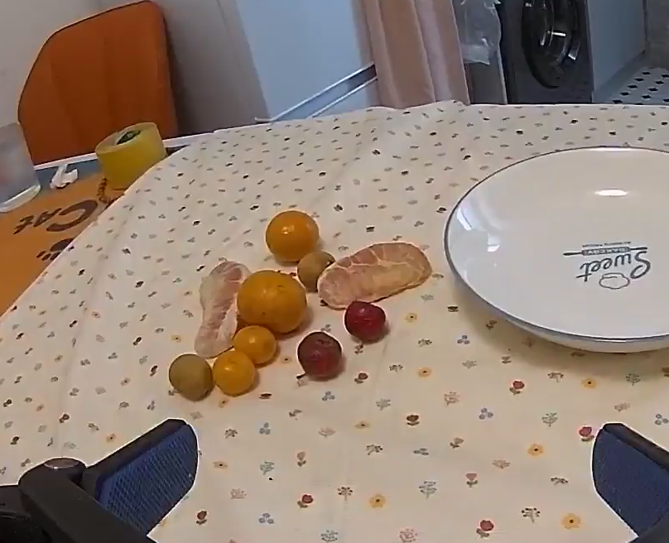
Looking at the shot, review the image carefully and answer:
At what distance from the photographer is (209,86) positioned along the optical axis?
1224 millimetres

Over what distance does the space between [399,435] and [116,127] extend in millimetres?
1153

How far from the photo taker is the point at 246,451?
31.8 cm

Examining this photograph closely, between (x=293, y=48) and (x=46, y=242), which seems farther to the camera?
(x=293, y=48)

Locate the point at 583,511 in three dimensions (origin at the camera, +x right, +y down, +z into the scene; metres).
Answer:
(0.105, 0.103, 0.235)

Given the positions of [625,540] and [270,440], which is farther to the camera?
[270,440]

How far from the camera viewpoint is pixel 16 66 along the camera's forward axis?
127.1 centimetres

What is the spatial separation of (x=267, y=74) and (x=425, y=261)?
855 mm

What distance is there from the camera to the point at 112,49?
121.9 cm

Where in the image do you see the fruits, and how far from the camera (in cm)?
(276,304), 37.3 cm

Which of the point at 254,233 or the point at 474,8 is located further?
the point at 474,8

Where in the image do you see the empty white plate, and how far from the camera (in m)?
[613, 250], 0.367 m

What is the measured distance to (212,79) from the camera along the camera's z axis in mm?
1211

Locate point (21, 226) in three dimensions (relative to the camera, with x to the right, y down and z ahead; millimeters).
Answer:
(-389, -56, 694)

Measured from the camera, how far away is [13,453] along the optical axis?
1.172 feet

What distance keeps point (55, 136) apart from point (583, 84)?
176.0 cm

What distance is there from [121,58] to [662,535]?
133.5 centimetres

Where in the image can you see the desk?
[458,502]

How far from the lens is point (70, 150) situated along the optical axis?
4.324 feet

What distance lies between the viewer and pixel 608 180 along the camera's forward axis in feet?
1.320
